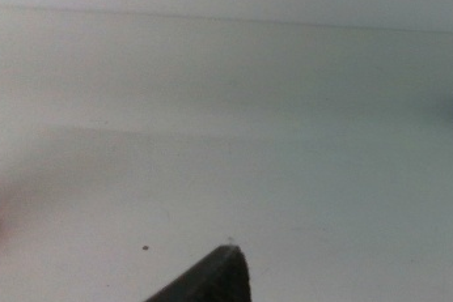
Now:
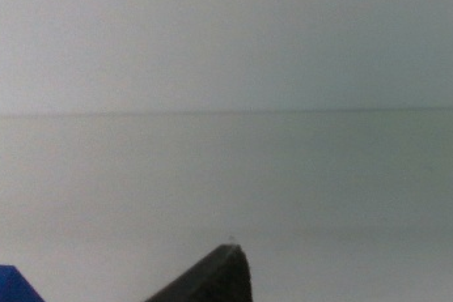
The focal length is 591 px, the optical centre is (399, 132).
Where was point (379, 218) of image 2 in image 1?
[318, 97]
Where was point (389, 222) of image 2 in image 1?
[329, 100]
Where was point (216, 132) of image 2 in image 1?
[150, 22]
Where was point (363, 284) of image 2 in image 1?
[294, 143]
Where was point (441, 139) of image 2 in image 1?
[390, 47]
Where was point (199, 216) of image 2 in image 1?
[118, 80]
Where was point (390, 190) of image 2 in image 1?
[333, 77]
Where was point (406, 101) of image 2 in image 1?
[357, 15]
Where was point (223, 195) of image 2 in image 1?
[148, 67]
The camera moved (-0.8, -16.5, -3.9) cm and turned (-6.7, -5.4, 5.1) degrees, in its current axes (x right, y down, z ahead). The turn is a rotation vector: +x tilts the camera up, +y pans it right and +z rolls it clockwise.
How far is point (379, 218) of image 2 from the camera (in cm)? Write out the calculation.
Same point in image 1: (318, 97)
Lens distortion: small
Without the rotation = (318, 97) rotated by (6.7, 5.4, -5.1) degrees = (368, 32)
Disparity in y = 32 - 218 = -186 px
Pixels from centre = 32 - 132 = -100 px
Depth = (focal length * move down - pixels from centre * move ahead) / disparity = (591 * (-16.5) - (-100) * (-3.9)) / (-186) = (-9751.5 - 390) / (-186) = -10141.5 / (-186) = 54.5 cm
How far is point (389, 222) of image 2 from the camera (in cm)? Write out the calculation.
Same point in image 1: (329, 100)
Lens distortion: small
Without the rotation = (329, 100) rotated by (6.7, 5.4, -5.1) degrees = (379, 34)
Disparity in y = 34 - 222 = -188 px
Pixels from centre = 34 - 132 = -98 px
Depth = (focal length * move down - pixels from centre * move ahead) / disparity = (591 * (-16.5) - (-98) * (-3.9)) / (-188) = (-9751.5 - 382.2) / (-188) = -10133.7 / (-188) = 53.9 cm
